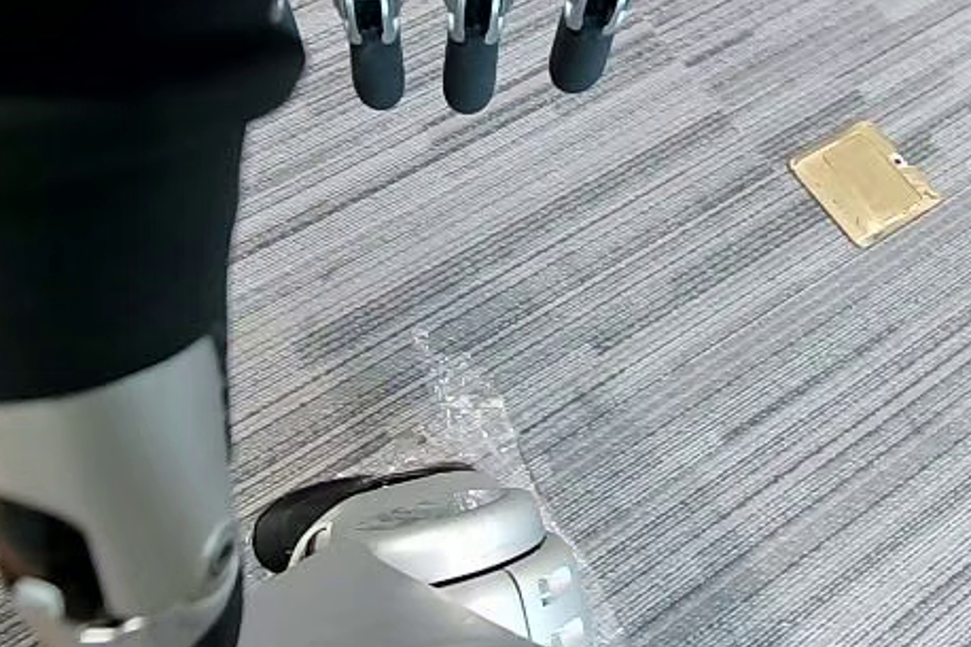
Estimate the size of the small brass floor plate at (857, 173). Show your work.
Physical span: about 11.2 cm
Edge pixels: (830, 141), (901, 225)
Apparent span = sqrt((901 - 830)^2 + (225 - 141)^2) = 110 px
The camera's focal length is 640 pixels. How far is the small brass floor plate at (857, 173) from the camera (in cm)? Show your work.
Depth = focal length * physical span / apparent span = 640 * 11.2 / 110 = 65.2 cm
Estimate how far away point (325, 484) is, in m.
0.55
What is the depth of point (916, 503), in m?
0.57
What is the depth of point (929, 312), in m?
0.63
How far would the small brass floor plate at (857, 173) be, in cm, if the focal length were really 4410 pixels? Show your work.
Depth = focal length * physical span / apparent span = 4410 * 11.2 / 110 = 449.0 cm
